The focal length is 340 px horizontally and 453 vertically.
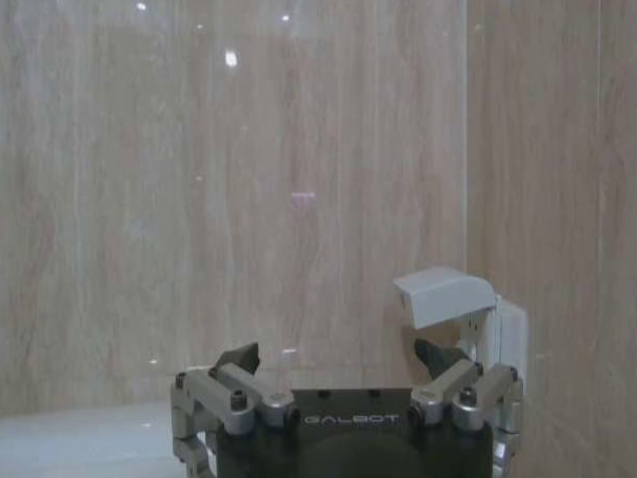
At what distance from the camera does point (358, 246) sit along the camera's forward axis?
1.768 ft

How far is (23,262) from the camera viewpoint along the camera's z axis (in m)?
0.500

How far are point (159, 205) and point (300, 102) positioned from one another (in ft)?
0.813

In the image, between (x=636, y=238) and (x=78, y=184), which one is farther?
(x=78, y=184)

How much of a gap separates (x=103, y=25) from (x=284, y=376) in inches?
19.21

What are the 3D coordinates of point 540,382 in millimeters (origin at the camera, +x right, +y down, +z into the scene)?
(273, 133, 404)

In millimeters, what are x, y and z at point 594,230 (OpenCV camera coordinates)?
(282, -7, 335)

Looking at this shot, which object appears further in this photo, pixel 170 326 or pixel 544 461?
pixel 170 326

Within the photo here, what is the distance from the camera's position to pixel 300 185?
539 mm

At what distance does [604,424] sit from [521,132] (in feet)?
0.895

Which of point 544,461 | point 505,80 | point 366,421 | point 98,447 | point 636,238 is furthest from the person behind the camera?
point 505,80

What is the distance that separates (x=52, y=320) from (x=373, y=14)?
60.8cm

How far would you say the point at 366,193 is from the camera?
546mm

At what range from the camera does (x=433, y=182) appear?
1.821 ft

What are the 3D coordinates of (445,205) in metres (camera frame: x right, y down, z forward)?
(0.210, -0.041, 0.554)

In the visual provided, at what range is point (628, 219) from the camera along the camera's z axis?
0.992 ft

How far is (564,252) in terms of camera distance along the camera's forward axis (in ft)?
1.220

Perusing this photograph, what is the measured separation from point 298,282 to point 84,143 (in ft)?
1.167

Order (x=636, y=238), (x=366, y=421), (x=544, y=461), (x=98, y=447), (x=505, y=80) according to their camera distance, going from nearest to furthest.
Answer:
(x=366, y=421)
(x=636, y=238)
(x=98, y=447)
(x=544, y=461)
(x=505, y=80)

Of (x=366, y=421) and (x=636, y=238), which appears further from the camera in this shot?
(x=636, y=238)

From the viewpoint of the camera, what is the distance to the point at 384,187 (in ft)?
1.800

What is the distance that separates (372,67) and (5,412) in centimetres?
66.3

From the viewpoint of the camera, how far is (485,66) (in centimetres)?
52.8
